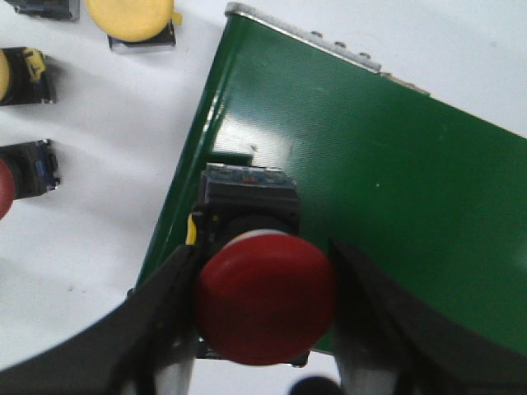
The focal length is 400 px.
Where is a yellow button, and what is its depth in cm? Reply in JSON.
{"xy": [132, 20], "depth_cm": 17.9}
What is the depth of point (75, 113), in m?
0.25
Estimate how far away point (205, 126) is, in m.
0.20
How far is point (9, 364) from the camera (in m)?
0.27
